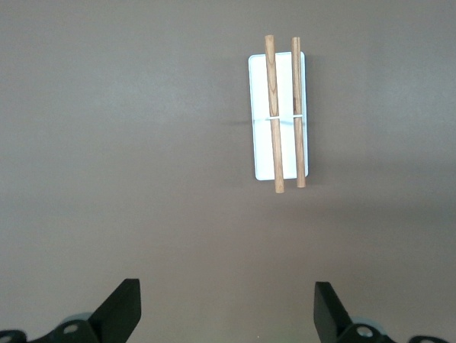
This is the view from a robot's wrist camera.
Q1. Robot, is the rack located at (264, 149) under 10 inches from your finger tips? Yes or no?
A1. no

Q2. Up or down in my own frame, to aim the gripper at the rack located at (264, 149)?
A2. up

